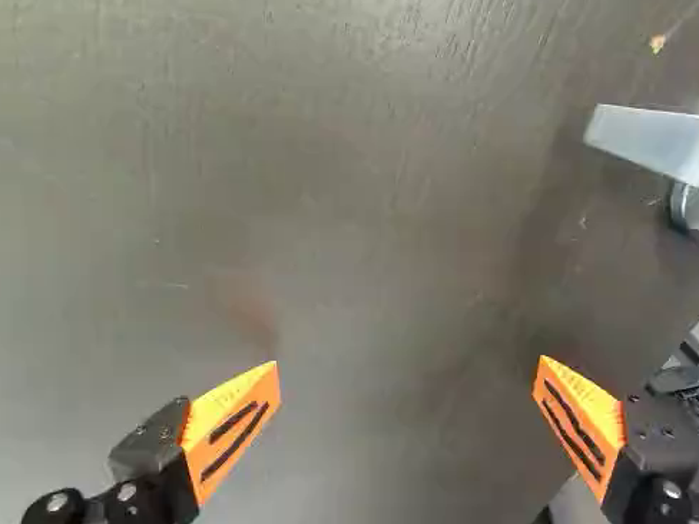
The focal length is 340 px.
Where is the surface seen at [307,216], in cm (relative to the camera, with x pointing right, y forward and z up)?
(-1.9, 16.9, 2.0)

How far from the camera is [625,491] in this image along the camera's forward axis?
0.09m

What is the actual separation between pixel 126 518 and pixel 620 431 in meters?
0.16

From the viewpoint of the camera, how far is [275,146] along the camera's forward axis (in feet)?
0.52

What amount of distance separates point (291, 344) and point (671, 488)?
0.559ft

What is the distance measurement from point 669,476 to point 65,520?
0.589ft

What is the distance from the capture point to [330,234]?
0.17m

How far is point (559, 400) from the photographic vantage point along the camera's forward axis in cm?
14.0

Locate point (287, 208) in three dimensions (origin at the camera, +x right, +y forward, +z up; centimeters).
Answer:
(-2.8, 16.8, 2.4)

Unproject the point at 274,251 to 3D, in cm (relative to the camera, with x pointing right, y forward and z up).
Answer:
(-3.6, 17.5, 0.4)

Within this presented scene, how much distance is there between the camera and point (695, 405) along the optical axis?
50.4 centimetres

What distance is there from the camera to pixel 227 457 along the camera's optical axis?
0.14 meters

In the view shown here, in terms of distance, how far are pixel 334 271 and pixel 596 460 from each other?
138 millimetres

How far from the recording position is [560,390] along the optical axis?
139mm

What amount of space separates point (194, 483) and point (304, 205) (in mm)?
117

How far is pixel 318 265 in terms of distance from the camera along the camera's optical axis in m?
0.18

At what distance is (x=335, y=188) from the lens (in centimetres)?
16.3
